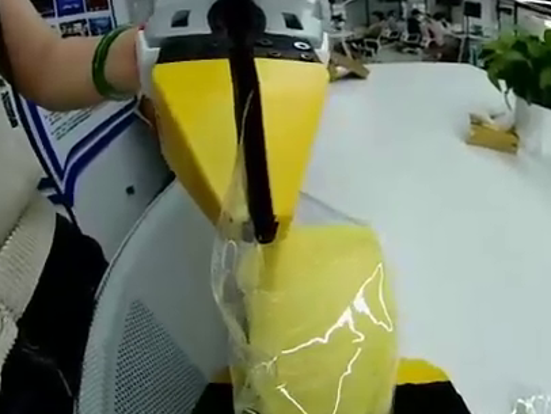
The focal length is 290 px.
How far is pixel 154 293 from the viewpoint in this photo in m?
0.269

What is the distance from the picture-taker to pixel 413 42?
13.857 ft

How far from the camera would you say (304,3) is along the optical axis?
11.8cm

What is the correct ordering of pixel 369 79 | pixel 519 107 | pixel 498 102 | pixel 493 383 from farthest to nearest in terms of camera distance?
1. pixel 369 79
2. pixel 498 102
3. pixel 519 107
4. pixel 493 383

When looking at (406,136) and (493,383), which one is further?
(406,136)

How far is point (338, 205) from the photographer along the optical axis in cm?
47.8

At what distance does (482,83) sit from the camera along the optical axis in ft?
3.283

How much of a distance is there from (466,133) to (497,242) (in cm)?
41.1

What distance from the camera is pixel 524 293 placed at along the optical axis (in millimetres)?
248

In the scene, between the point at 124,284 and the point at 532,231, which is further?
the point at 532,231

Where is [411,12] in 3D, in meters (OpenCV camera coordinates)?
(2.248, -3.658, 3.925)

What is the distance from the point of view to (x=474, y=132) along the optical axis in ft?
1.756

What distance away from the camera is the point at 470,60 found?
12.367 ft

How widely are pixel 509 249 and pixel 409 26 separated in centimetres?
550.7

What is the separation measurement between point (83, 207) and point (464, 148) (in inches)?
69.66

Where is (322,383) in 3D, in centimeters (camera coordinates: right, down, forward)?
(0.9, 4.0, 5.6)

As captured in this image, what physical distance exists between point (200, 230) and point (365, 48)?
555.4 centimetres

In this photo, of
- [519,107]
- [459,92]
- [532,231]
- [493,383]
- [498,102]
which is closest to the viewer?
[493,383]

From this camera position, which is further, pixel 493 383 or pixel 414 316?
pixel 414 316

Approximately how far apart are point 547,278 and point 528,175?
0.292 meters

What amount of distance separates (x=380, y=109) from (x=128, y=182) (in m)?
1.668

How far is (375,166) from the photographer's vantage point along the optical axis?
1.822 ft

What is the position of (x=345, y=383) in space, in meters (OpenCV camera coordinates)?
(0.015, 0.042, 0.057)
